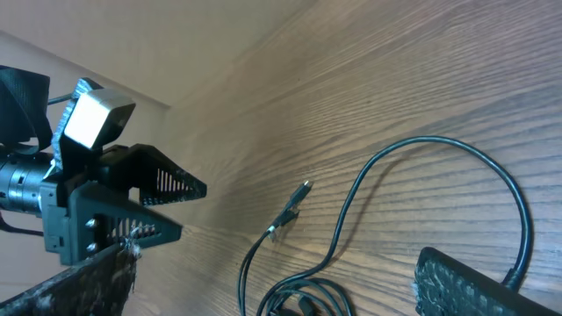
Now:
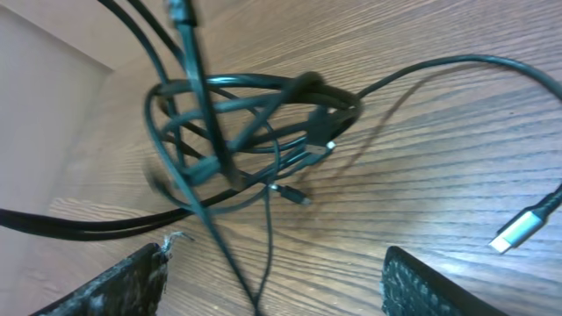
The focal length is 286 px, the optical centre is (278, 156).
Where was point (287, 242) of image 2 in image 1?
[285, 249]
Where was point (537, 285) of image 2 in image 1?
hidden
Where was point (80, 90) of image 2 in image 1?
[146, 126]
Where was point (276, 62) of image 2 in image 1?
[281, 98]
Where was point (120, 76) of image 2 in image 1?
[175, 111]
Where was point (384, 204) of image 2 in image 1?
[348, 217]
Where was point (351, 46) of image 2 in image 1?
[332, 83]
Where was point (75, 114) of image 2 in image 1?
hidden
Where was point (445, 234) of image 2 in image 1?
[387, 241]
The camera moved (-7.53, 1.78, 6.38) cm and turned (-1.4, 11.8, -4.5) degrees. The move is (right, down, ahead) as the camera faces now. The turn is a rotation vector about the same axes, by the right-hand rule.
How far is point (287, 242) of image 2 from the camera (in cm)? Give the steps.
In image 1: (285, 249)
Lens distortion: small
Corrected for the turn = (285, 249) rotated by (1.4, -11.8, 4.5) degrees = (219, 241)
Disparity in x = 219 - 287 = -68 px
Pixels from centre = 219 - 278 = -59 px
Depth = (focal length × move right - pixels from centre × move ahead) / disparity = (286 × (-7.53) - (-59) × 6.38) / (-68) = (-2153.58 - (-376.42)) / (-68) = -1777.16 / (-68) = 26.1 cm
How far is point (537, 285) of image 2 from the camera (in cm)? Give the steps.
In image 1: hidden, so can't triangulate
Estimated depth ≈ 15.2 cm
